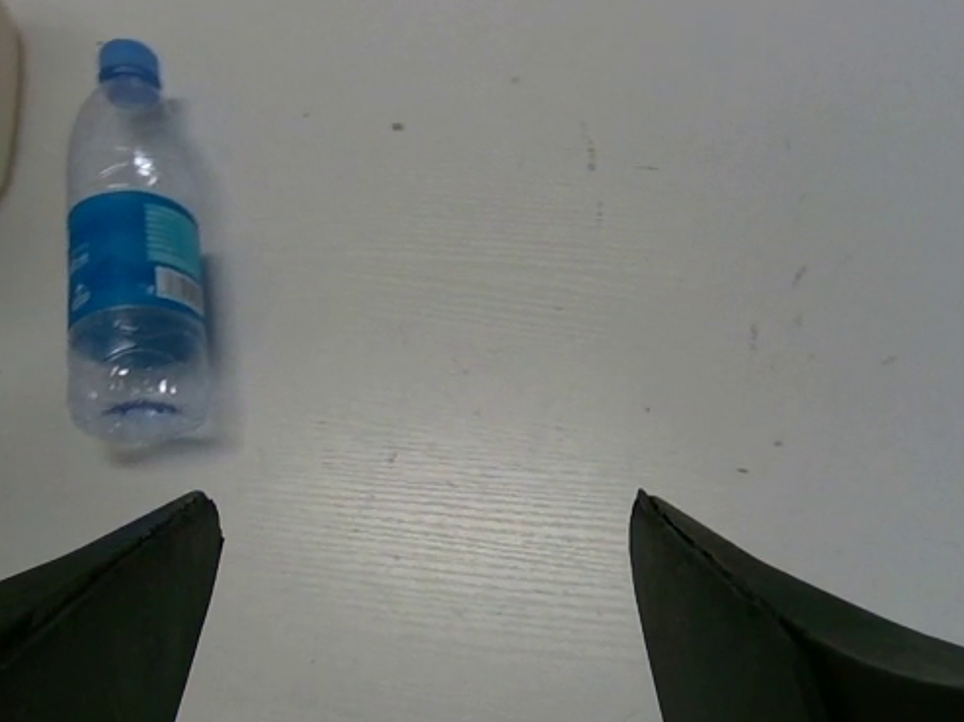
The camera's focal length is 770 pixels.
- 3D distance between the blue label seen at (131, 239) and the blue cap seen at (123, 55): 13.3 cm
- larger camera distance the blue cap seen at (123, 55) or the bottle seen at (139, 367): The blue cap
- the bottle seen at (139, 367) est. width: 5.9 cm
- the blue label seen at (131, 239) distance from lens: 35.6 cm
